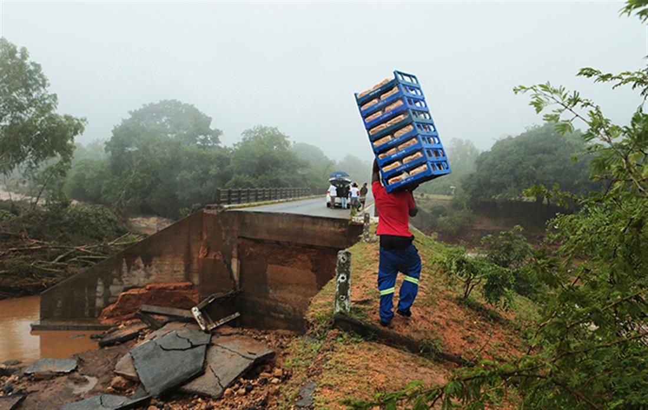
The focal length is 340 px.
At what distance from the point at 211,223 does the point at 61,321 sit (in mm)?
6841

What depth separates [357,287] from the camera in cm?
593

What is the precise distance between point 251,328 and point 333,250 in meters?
4.30

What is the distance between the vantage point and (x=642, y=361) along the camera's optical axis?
57.9 inches

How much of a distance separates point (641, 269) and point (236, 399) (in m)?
5.80

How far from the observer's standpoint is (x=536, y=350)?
5027 millimetres

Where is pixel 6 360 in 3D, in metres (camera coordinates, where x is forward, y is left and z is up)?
(10.76, 10.00, -4.89)

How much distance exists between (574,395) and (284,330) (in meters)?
11.2

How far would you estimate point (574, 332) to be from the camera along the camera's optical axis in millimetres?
1633

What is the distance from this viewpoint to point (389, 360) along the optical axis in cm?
381

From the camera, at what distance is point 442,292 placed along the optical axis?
628 centimetres

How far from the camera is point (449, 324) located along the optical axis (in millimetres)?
5016

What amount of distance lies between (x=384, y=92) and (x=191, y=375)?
641cm

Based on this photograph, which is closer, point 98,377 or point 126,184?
point 98,377

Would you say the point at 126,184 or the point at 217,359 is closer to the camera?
the point at 217,359

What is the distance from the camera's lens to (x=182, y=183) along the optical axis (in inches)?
1378

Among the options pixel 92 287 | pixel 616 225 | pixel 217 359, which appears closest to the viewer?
pixel 616 225

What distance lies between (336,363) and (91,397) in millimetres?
6401

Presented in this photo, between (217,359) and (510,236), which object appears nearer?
(217,359)

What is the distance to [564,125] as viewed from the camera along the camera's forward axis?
1.78 m

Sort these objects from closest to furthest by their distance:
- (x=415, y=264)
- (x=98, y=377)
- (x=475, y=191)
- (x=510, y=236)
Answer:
(x=415, y=264), (x=98, y=377), (x=510, y=236), (x=475, y=191)

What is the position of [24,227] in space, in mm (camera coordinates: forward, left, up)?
(20547, 18007, -1363)

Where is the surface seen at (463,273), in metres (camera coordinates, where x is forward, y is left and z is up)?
(5.52, -2.25, -1.10)
